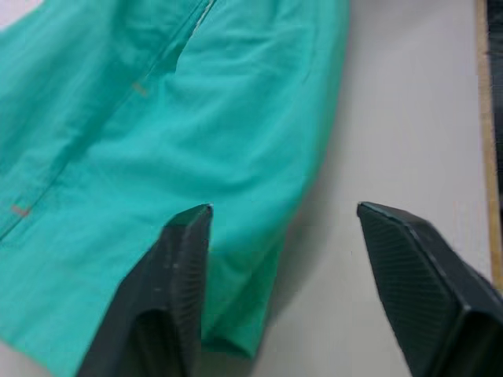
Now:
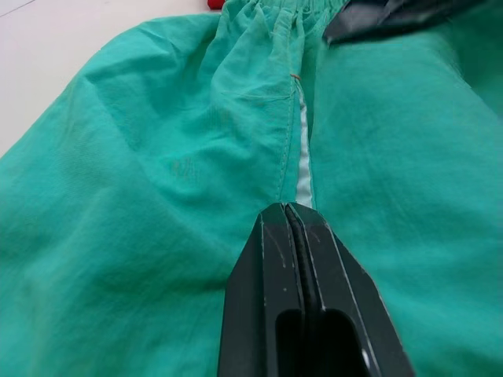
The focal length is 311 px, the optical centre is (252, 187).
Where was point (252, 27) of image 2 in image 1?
out of view
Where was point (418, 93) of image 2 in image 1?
out of view
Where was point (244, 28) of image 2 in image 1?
out of view
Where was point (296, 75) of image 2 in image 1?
out of view
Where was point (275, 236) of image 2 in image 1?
on the gripper
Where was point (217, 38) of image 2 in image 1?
out of view
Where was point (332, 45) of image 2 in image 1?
out of view
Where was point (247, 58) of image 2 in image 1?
out of view
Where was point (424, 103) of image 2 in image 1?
out of view
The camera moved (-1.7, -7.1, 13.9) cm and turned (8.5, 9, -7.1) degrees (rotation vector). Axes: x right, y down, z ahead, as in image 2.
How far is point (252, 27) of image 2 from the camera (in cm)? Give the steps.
Match in image 1: out of view, so can't triangulate
Depth ≈ 16.9 cm
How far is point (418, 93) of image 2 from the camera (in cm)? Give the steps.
Match in image 1: out of view, so can't triangulate
Depth ≈ 10.6 cm
